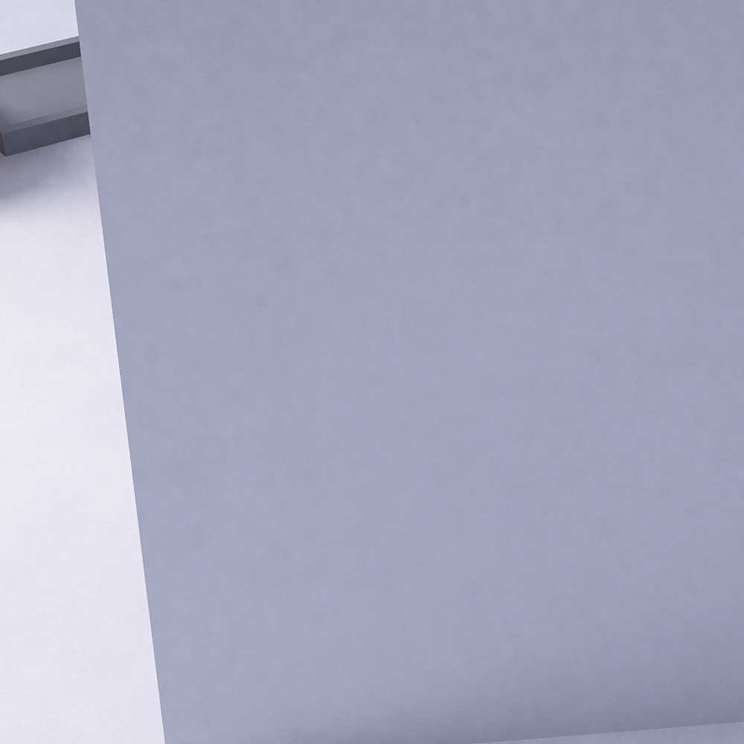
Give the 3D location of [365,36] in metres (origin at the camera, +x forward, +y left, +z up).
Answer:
(0.295, 0.001, 0.062)

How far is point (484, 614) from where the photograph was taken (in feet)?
1.228

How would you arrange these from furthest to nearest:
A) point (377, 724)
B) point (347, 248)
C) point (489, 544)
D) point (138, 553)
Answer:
point (138, 553), point (377, 724), point (489, 544), point (347, 248)

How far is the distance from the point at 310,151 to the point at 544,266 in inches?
2.15

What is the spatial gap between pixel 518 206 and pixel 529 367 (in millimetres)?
38

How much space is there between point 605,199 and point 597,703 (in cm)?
13.8

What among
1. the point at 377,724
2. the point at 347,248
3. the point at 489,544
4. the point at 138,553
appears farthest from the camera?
the point at 138,553

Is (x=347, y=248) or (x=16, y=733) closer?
(x=347, y=248)

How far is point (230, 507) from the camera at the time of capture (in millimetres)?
351

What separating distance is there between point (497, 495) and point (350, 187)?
8.4cm

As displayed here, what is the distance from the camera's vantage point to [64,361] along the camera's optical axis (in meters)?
0.550

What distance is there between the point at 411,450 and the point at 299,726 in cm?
8.5

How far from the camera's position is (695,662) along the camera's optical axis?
389mm

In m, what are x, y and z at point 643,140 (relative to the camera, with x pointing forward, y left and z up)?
(0.312, -0.053, 0.045)

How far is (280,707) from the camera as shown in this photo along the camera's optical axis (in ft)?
1.261

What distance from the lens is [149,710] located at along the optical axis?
1.341 feet

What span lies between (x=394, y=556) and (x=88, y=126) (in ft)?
1.305

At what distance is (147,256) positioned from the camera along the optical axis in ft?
1.036

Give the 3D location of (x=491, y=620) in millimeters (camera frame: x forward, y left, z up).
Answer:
(376, -28, -58)

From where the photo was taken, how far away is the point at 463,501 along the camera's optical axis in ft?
1.167

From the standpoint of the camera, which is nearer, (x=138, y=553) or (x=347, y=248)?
(x=347, y=248)

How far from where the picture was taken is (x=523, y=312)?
331 millimetres
